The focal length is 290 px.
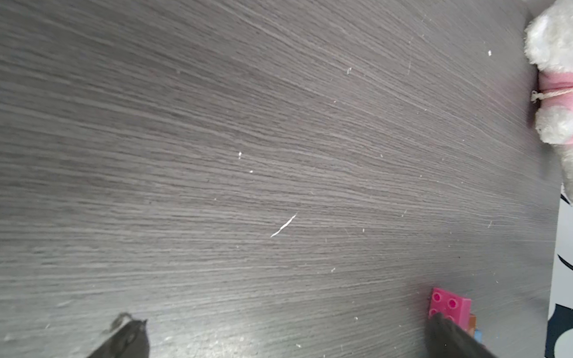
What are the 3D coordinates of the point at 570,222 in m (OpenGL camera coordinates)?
(0.601, -0.086, -0.627)

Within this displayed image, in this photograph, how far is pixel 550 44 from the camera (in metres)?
0.426

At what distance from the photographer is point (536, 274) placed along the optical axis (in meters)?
0.531

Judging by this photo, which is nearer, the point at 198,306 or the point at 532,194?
the point at 198,306

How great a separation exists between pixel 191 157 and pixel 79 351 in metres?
0.100

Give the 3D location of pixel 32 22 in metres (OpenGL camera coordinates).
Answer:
(-0.105, 0.061, -0.119)

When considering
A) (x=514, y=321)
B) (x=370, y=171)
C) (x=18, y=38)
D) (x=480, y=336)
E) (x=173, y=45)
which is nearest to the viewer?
(x=18, y=38)

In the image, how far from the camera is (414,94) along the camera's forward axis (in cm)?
28.2

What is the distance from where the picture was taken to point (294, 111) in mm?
200

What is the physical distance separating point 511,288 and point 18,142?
59.8cm

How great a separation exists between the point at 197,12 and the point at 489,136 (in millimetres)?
392

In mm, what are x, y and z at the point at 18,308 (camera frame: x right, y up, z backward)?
(-113, -51, -123)

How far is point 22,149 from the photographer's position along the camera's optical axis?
120 mm

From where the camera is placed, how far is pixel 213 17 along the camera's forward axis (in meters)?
0.163

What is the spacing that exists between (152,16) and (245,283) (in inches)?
5.90

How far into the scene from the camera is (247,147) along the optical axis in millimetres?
180

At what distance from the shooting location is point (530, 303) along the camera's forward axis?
52.3cm

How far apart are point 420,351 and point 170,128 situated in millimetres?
324

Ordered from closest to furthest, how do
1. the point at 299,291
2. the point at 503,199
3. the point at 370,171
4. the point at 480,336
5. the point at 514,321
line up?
the point at 299,291 → the point at 370,171 → the point at 480,336 → the point at 503,199 → the point at 514,321

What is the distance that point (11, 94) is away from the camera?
117 mm

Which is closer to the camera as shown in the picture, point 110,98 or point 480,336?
point 110,98

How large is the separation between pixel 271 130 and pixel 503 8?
0.407 meters

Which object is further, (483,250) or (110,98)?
(483,250)
